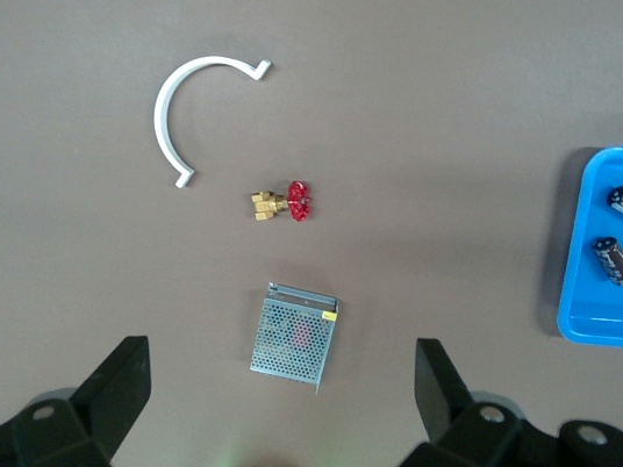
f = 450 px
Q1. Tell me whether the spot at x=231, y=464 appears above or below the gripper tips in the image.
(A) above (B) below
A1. (B)

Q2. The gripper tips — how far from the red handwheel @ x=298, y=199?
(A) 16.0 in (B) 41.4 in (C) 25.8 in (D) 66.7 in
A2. (A)

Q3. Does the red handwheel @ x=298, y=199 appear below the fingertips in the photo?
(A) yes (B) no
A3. (B)

